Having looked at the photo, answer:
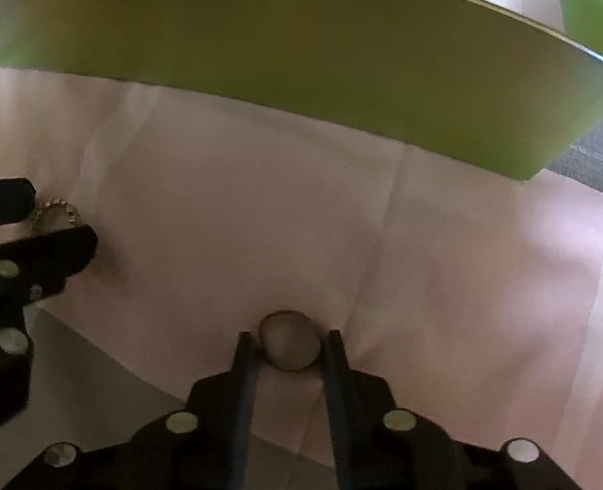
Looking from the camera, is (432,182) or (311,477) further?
(432,182)

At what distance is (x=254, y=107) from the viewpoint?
0.485 feet

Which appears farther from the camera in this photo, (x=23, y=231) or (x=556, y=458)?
(x=23, y=231)

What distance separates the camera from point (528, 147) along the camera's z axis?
4.65 inches

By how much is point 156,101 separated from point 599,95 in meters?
0.155

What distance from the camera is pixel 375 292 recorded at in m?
0.131

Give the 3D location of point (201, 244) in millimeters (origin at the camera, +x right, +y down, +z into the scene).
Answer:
(-34, 0, 135)

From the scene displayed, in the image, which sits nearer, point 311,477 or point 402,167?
point 311,477

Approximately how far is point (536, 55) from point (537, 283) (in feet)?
0.274

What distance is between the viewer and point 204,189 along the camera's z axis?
0.140 meters

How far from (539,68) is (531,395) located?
0.107m

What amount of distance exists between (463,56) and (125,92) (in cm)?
13.1

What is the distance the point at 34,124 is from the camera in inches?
5.86

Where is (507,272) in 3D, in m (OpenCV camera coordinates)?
(0.074, 0.010, 0.132)

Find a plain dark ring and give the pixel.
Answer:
(288, 339)

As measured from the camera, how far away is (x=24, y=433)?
117 mm

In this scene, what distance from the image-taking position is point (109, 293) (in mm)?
131

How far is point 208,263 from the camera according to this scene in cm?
13.4
